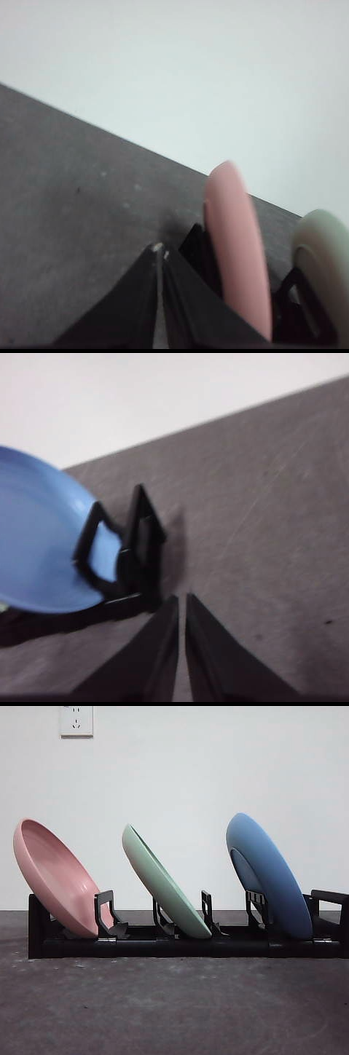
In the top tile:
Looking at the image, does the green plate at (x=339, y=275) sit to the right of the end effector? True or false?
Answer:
true
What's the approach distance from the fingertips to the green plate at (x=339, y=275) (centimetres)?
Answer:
16.5
